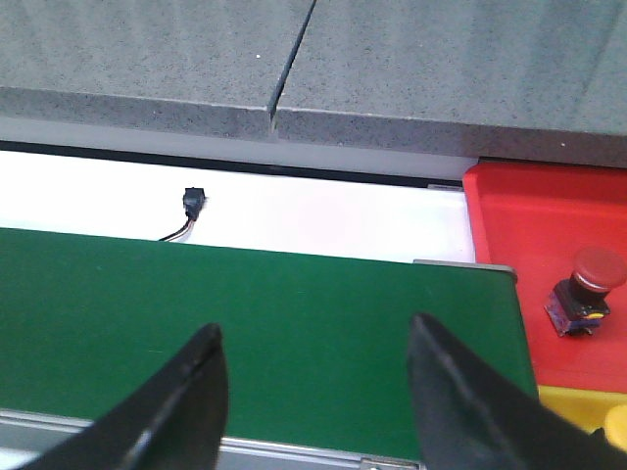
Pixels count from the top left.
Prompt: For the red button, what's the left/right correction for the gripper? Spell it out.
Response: Right twenty-two centimetres.

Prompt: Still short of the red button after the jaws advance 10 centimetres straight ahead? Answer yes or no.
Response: Yes.

